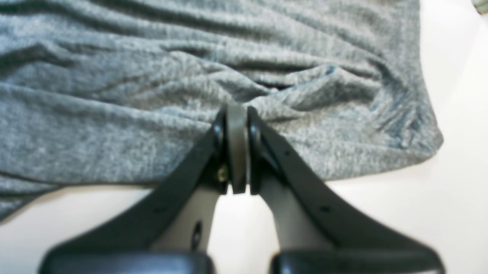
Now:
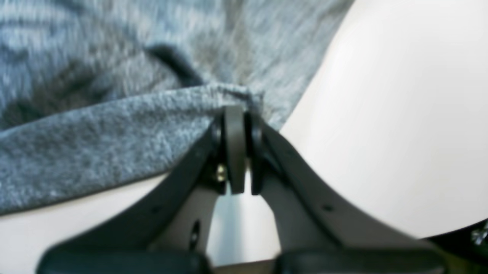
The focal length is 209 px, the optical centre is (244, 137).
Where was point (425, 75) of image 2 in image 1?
[452, 253]
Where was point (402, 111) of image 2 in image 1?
out of view
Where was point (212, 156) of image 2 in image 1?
on the gripper
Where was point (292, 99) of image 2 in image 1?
hidden
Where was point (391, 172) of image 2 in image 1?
out of view
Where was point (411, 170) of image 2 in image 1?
out of view
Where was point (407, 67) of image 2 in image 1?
[439, 243]
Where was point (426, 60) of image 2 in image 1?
[454, 240]
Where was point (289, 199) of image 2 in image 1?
on the gripper
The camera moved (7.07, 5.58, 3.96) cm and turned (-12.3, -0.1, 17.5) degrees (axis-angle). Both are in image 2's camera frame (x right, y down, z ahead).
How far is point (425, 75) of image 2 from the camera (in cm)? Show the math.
Same point in image 1: (452, 253)
Lens distortion: small
With the camera's turn undone = (452, 253) rotated by (12.3, 0.1, -17.5) degrees = (458, 139)
Shift in y = 139 − 75 = 64 px
Pixels from centre = 139 − 137 = 2 px
Depth = (focal length × move down − pixels from centre × move ahead) ÷ shift = (209 × 5.58 − 2 × 3.96) ÷ 64 = (1166.22 − 7.92) ÷ 64 = 1158.3 ÷ 64 = 18.1 cm
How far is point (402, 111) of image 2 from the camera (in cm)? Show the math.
Same point in image 1: out of view, so can't triangulate
Depth ≈ 16.9 cm
